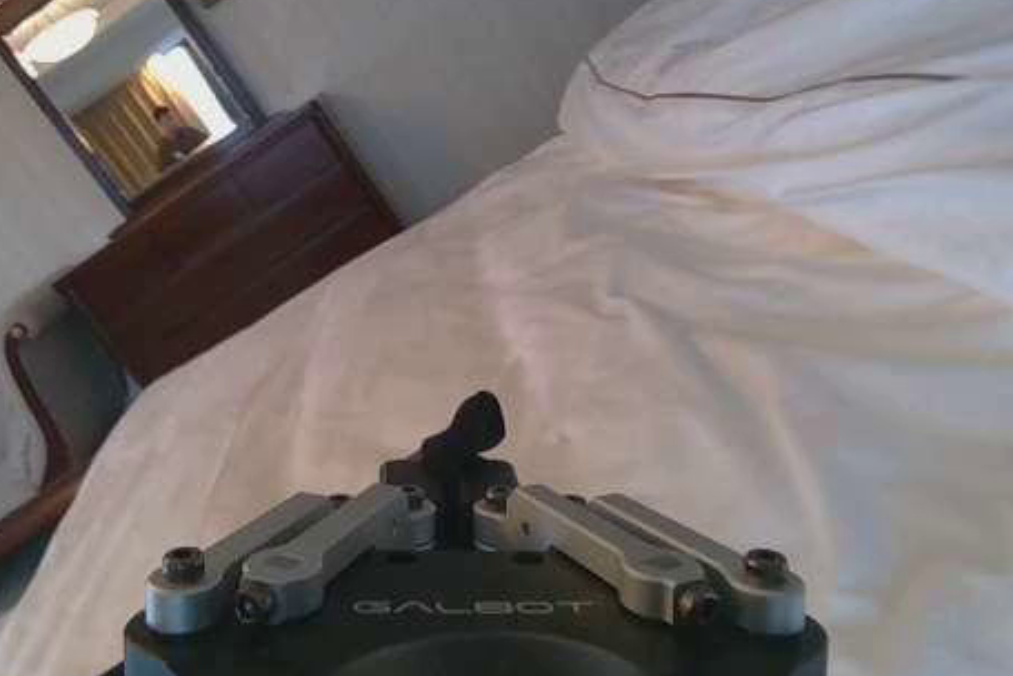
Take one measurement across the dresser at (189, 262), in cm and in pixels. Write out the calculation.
Actual size ≈ 111.9 cm
Edge pixels: (93, 323), (355, 159)
Size in the image = √((355 − 93)² + (323 − 159)²) = 309 px
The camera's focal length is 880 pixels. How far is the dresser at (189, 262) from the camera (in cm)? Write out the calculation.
Depth = focal length × actual size ÷ size in the image = 880 × 111.9 ÷ 309 = 318.7 cm
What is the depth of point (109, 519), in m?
1.172
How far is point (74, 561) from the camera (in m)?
1.111
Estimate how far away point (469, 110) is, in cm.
349.6
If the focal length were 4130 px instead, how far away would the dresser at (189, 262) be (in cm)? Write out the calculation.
Depth = focal length × actual size ÷ size in the image = 4130 × 111.9 ÷ 309 = 1495.6 cm
